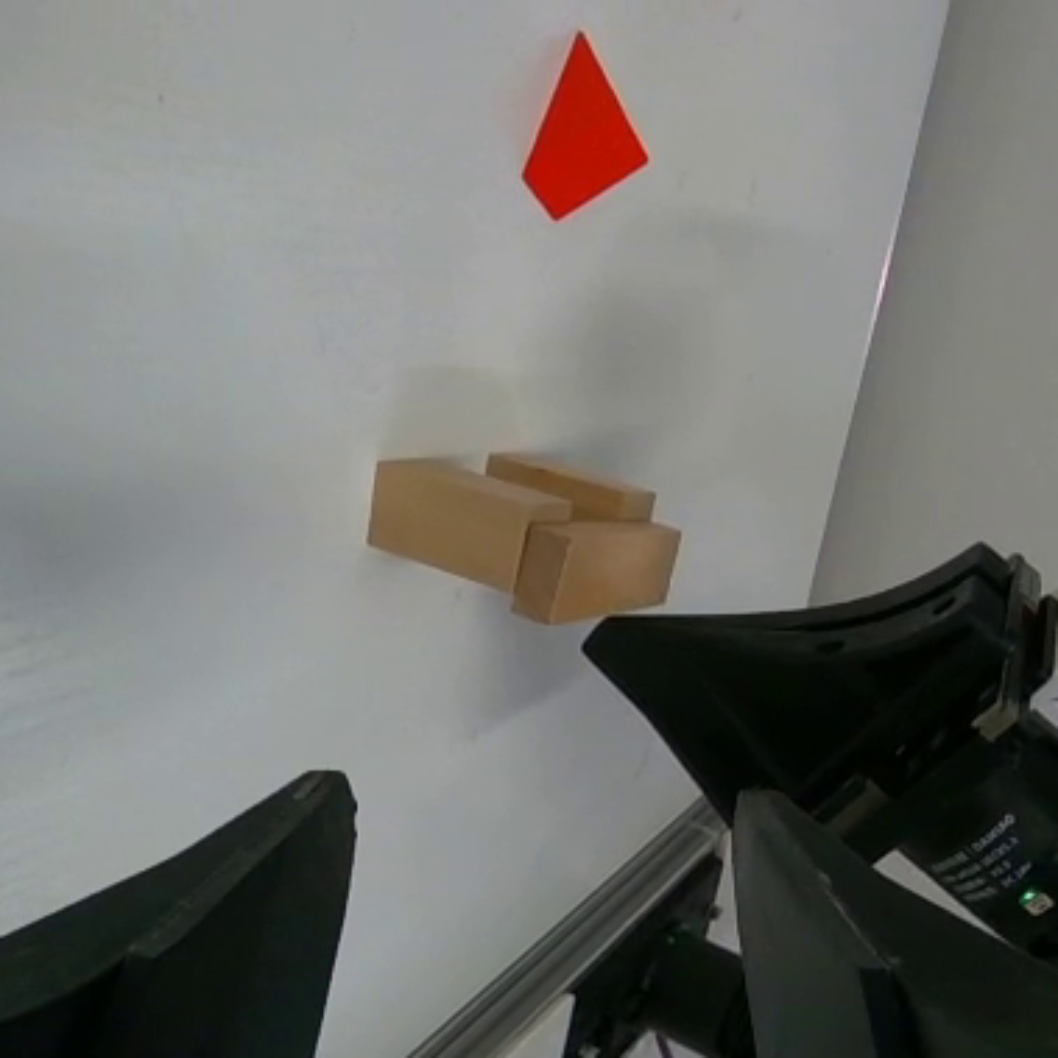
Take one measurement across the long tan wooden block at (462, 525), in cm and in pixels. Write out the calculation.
Real size ≈ 2.6 cm
Edge pixels: (449, 570), (478, 477)
Size in the image = √((478 − 449)² + (570 − 477)²) = 97 px
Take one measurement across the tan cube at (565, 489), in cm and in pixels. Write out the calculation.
Real size ≈ 5.6 cm
Edge pixels: (486, 466), (652, 515)
Size in the image = √((652 − 486)² + (515 − 466)²) = 173 px
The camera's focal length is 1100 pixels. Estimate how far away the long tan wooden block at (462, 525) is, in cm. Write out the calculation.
Depth = focal length × real size / size in the image = 1100 × 2.6 / 97 = 29.5 cm
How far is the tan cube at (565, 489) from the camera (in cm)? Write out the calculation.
Depth = focal length × real size / size in the image = 1100 × 5.6 / 173 = 35.6 cm
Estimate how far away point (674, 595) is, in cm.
53.0
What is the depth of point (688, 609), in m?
0.556
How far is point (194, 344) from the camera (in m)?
0.237
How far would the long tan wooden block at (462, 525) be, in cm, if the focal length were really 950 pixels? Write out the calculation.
Depth = focal length × real size / size in the image = 950 × 2.6 / 97 = 25.5 cm
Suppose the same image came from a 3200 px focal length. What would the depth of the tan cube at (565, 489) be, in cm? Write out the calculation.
Depth = focal length × real size / size in the image = 3200 × 5.6 / 173 = 103.6 cm
